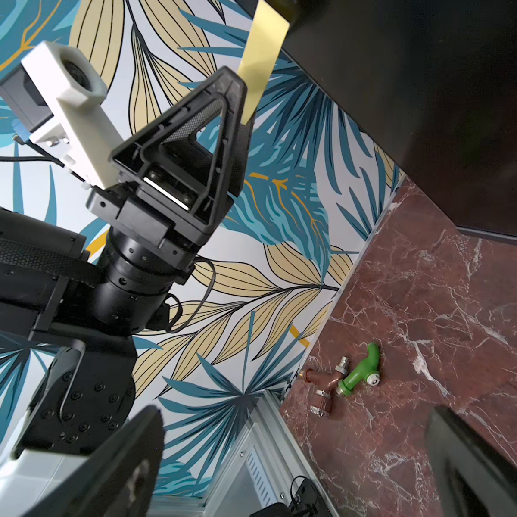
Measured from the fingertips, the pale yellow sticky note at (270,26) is 18.1 cm away.
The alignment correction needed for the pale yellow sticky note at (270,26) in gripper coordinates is 1.4 cm left and 12.2 cm up.
